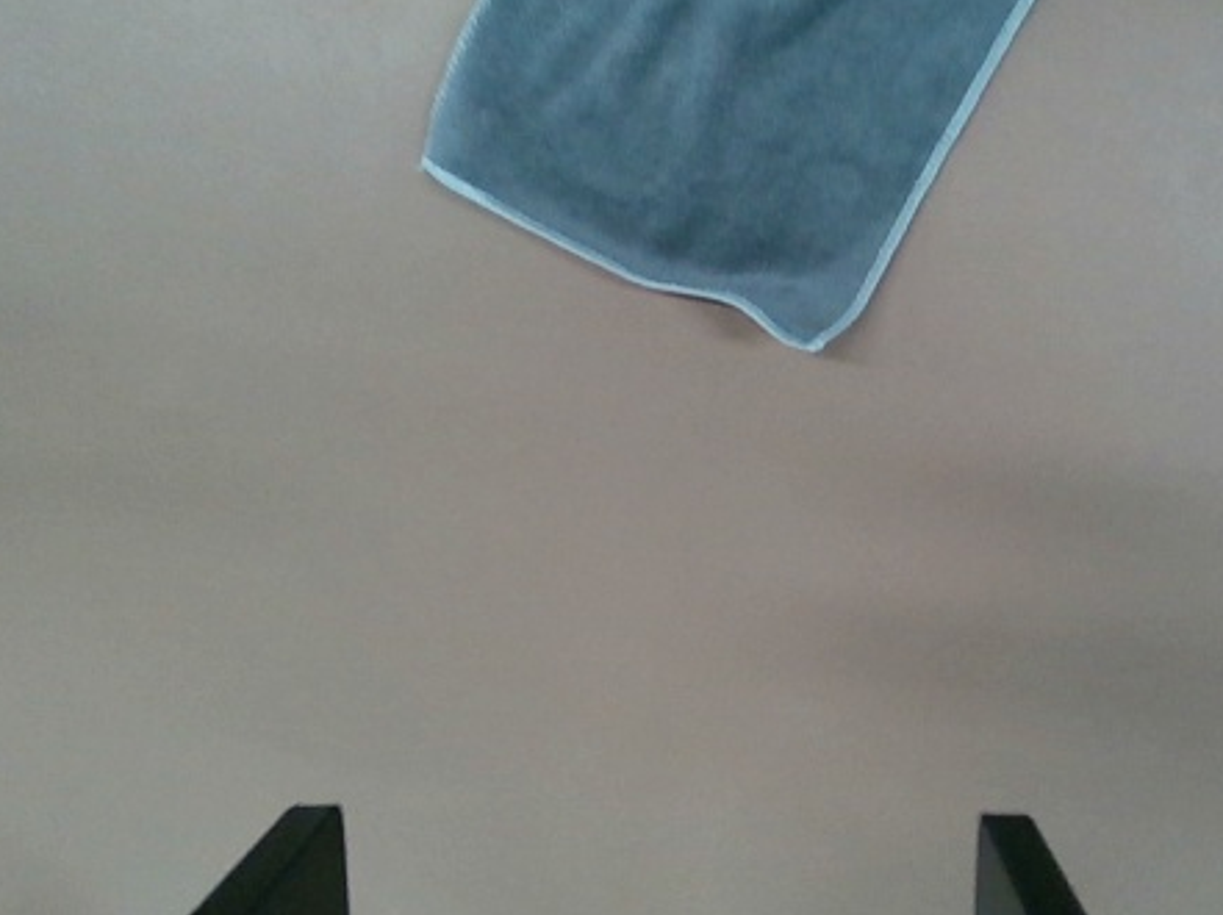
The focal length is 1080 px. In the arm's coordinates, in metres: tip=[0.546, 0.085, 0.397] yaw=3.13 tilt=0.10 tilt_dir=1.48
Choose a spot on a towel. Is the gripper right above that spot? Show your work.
Towel: pixel (744, 23)
Going straight down, the gripper lands at: (719, 392)
Gap right in the image ≈ 0.014 m
Gap up in the image ≈ 0.177 m
Image right, in the arm's axes = (cos(yaw), sin(yaw)) = (cos(3.13), sin(3.13)) = (-1.000, 0.012)
Image up, in the arm's axes = (-sin(yaw), cos(yaw)) = (-0.012, -1.000)
Move = gap right * image right + gap up * image up = 0.014 * (-1.000, 0.012) + 0.177 * (-0.012, -1.000) = (-0.016, -0.177) m
Goal = tip + move = (0.546, 0.085) + (-0.016, -0.177) = (0.530, -0.092) m
Distance to move = sqrt((-0.016)^2 + (-0.177)^2) = 0.178 m
Lined up (within 0.02 m)? 0.178 >= 0.02, so no
